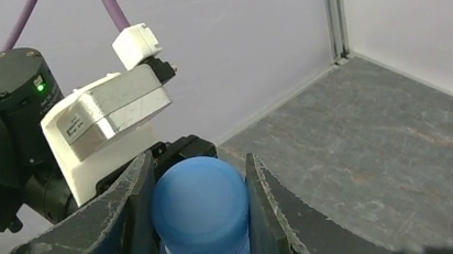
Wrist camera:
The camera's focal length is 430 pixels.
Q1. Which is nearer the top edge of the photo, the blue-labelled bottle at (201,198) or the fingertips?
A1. the fingertips

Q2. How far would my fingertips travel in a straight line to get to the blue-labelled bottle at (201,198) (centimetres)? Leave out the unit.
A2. 2.2

